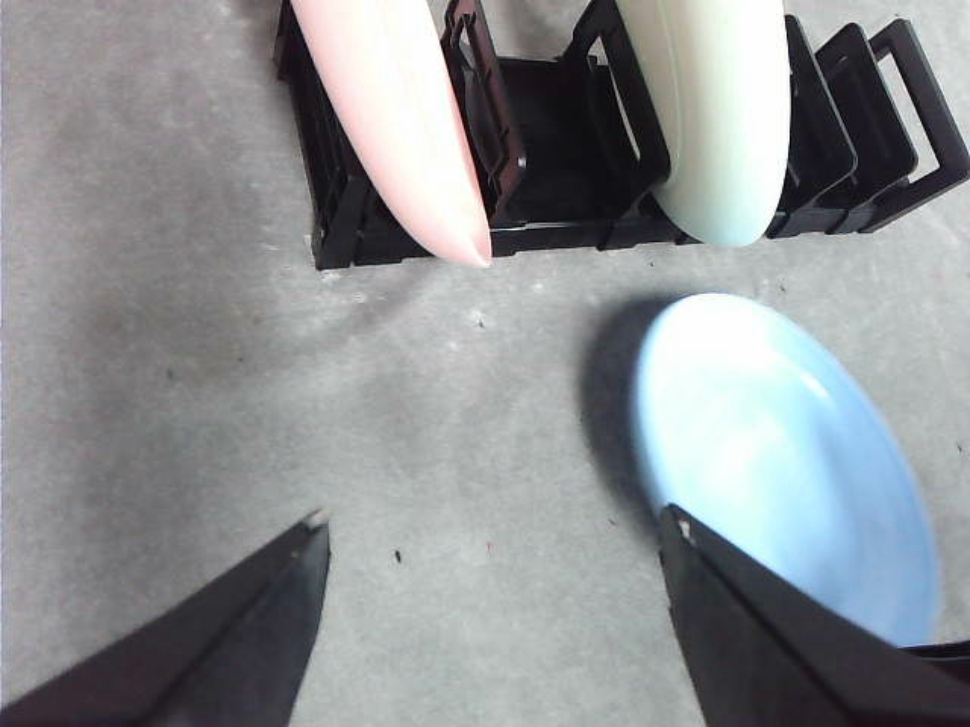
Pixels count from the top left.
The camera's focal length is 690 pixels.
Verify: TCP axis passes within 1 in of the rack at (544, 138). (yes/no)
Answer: No
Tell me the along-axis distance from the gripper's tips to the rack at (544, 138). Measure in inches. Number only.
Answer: 12.2
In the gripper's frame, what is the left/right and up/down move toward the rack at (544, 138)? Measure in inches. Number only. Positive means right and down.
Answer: (1.0, -2.1)
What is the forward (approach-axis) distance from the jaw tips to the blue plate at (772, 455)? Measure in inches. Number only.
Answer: 9.9
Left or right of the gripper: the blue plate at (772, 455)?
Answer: right
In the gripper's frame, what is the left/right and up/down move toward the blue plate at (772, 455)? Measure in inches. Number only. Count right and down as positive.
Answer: (6.2, 4.7)
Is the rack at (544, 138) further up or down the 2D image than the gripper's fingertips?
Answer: Up
